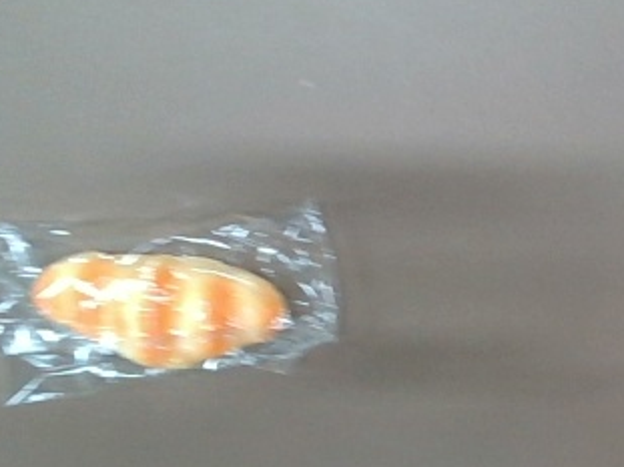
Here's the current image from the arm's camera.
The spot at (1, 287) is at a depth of 44.7 cm.
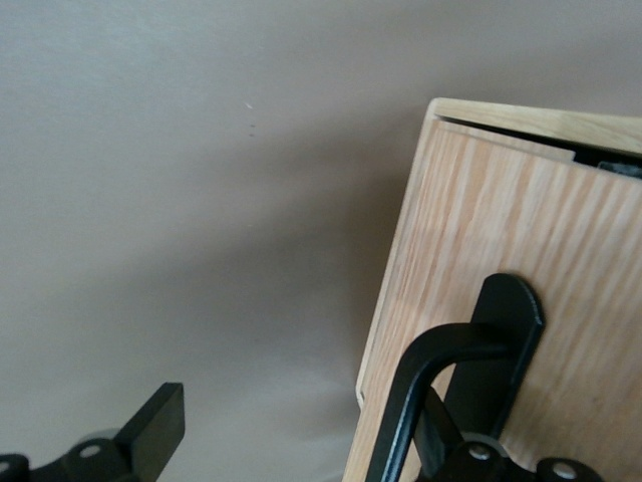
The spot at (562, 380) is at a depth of 12.4 cm.
